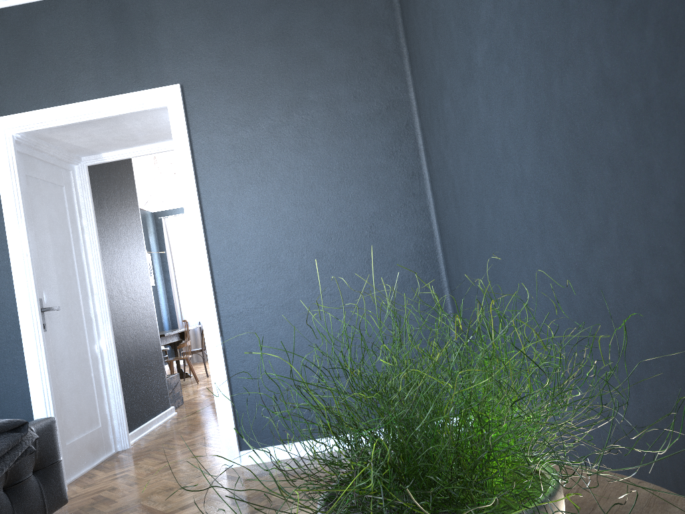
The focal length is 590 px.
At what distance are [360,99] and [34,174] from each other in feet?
7.31

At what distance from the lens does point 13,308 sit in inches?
140

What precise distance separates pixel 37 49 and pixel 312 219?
6.47 ft

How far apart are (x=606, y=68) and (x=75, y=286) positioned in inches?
159

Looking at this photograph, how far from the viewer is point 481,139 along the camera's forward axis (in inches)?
78.7

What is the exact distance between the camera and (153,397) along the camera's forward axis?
5245 millimetres

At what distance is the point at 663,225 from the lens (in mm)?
900

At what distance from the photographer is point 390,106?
3.49 metres

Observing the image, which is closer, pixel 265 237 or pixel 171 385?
pixel 265 237

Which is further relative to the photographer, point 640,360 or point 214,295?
point 214,295

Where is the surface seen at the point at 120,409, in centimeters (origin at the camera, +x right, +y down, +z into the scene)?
(-167, 108, 446)

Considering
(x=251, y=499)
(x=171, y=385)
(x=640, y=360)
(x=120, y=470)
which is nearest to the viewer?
(x=640, y=360)

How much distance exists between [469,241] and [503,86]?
99cm

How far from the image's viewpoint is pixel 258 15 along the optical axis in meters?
3.54

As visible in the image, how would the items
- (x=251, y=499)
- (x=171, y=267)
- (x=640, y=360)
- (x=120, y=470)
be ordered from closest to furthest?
1. (x=640, y=360)
2. (x=251, y=499)
3. (x=120, y=470)
4. (x=171, y=267)

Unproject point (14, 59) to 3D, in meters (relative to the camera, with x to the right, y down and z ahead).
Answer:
(-1.99, -1.26, 3.60)

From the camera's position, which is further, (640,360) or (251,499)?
(251,499)

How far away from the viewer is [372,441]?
0.56 metres

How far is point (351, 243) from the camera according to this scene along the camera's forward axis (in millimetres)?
3477

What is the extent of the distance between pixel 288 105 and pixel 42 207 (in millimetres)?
1847

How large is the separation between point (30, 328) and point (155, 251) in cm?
782

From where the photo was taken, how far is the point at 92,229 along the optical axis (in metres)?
4.50

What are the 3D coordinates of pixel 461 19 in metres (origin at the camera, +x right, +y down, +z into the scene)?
(0.40, -0.83, 1.99)
